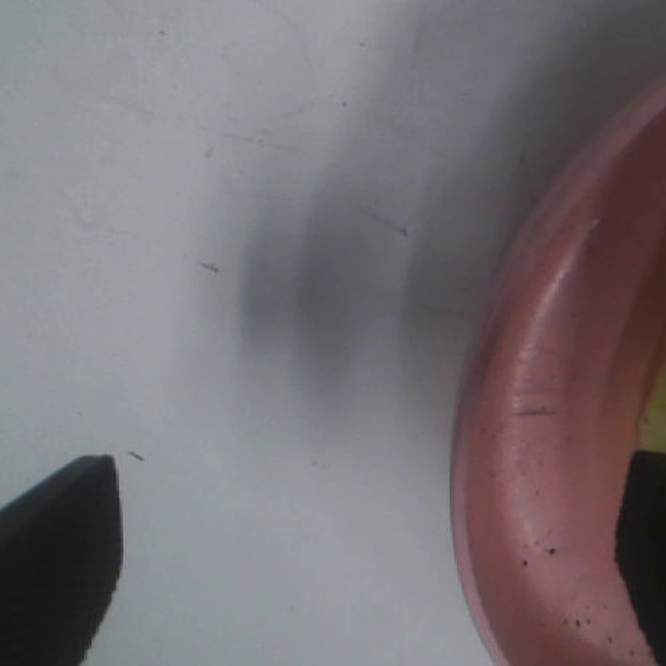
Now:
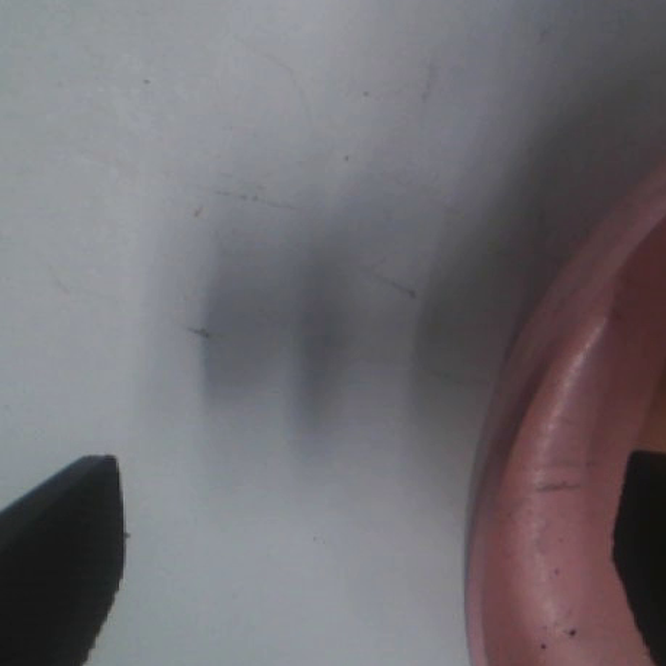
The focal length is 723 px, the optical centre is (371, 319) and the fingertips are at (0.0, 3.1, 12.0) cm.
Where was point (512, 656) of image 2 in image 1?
[497, 573]
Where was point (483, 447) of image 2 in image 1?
[464, 375]
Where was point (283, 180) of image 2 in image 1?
[286, 125]
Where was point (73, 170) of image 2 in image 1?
[95, 114]
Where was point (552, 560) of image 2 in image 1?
[532, 482]
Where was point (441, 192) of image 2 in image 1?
[429, 136]
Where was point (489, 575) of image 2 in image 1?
[475, 494]
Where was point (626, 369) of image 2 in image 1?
[599, 301]
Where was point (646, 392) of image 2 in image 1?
[619, 320]
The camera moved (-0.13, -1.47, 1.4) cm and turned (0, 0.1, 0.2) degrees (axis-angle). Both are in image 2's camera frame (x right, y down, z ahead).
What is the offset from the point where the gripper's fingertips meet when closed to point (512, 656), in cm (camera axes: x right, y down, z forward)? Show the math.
Same point in image 1: (497, 573)
Lens distortion: small
Corrected for the turn = (497, 573) rotated by (0, -0.1, -0.2) degrees = (497, 572)
Shift in y = 572 - 656 = -84 px
Pixels from centre = 572 - 319 = 253 px
Depth = (focal length · move down - pixels from centre · move ahead) / shift = (723 · (-1.47) - 253 · 1.4) / (-84) = (-1062.81 - 354.2) / (-84) = -1417.01 / (-84) = 16.9 cm
Right of the camera = (x - centre x) · depth / focal length = (512 - 371) · 16.9 / 723 = 3.3 cm
Down from the camera = (y - centre y) · depth / focal length = (656 - 319) · 16.9 / 723 = 7.9 cm
From the fingertips = (right, down, depth) - fingertips = (3.3, 7.9, 16.9) - (0.0, 3.1, 12.0) = (3.3, 4.8, 4.9) cm
Is that point where the fingertips would close? no
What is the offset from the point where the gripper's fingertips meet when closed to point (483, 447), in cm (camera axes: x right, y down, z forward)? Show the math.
Same point in image 1: (464, 375)
Lens distortion: small
Corrected for the turn = (464, 375) rotated by (0, -0.1, -0.2) degrees = (463, 375)
Shift in y = 375 - 447 = -72 px
Pixels from centre = 375 - 319 = 56 px
Depth = (focal length · move down - pixels from centre · move ahead) / shift = (723 · (-1.47) - 56 · 1.4) / (-72) = (-1062.81 - 78.4) / (-72) = -1141.21 / (-72) = 15.9 cm
Right of the camera = (x - centre x) · depth / focal length = (483 - 371) · 15.9 / 723 = 2.5 cm
Down from the camera = (y - centre y) · depth / focal length = (447 - 319) · 15.9 / 723 = 2.8 cm
From the fingertips = (right, down, depth) - fingertips = (2.5, 2.8, 15.9) - (0.0, 3.1, 12.0) = (2.5, -0.3, 3.9) cm
Is that point where the fingertips would close? no
